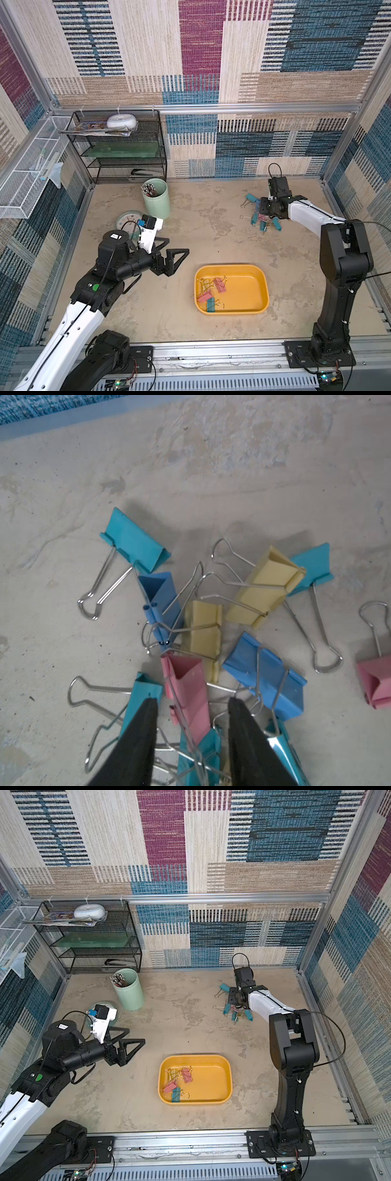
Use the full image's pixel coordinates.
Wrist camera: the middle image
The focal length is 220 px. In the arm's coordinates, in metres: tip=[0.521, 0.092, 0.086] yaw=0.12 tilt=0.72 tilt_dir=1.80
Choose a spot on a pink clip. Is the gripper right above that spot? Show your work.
Pink clip: pixel (187, 689)
Going straight down, the gripper lands at: (199, 697)
Offset right in the image ≈ -0.007 m
Offset up in the image ≈ 0.005 m
Image right, in the arm's axes = (cos(yaw), sin(yaw)) = (cos(0.12), sin(0.12)) = (0.993, 0.120)
Image up, in the arm's axes = (-sin(yaw), cos(yaw)) = (-0.120, 0.993)
Move = offset right * image right + offset up * image up = -0.007 * (0.993, 0.120) + 0.005 * (-0.120, 0.993) = (-0.008, 0.004) m
New position = tip + move = (0.521, 0.092) + (-0.008, 0.004) = (0.513, 0.096) m
Length of the move = sqrt((-0.008)^2 + 0.004^2) = 0.009 m
Lined up (within 0.02 m)? 0.009 < 0.02, so yes
